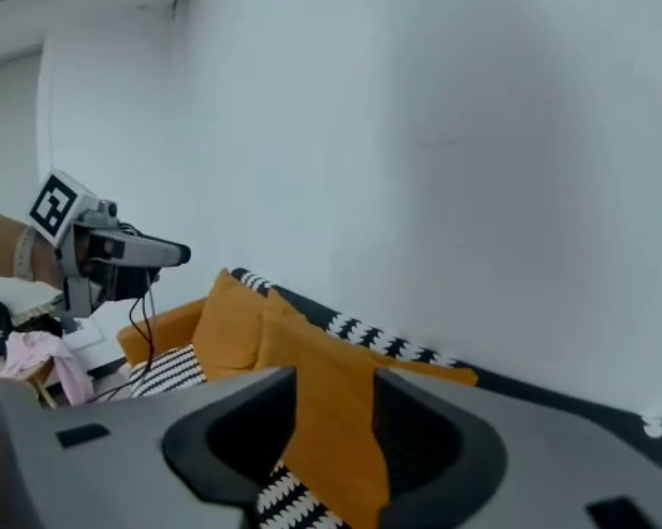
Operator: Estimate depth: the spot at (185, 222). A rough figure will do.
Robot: Around 148 cm
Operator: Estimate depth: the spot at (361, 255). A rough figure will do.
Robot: Around 50 cm
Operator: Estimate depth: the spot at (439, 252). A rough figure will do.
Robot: Around 36 cm
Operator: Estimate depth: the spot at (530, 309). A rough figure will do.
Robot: Around 27 cm
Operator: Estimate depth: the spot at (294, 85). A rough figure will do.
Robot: Around 49 cm
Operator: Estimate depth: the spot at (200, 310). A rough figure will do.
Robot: Around 103 cm
